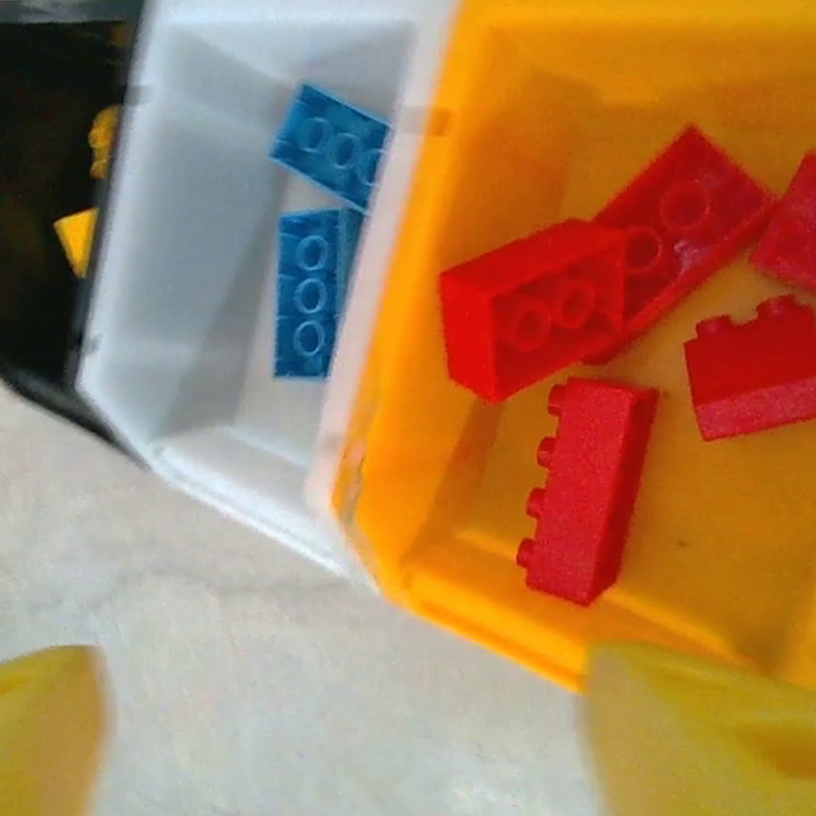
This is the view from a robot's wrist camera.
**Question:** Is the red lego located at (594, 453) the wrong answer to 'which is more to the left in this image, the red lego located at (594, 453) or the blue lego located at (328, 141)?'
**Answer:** yes

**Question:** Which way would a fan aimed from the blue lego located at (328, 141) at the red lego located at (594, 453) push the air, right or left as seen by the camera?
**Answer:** right

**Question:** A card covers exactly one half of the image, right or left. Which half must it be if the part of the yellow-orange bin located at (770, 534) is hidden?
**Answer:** right

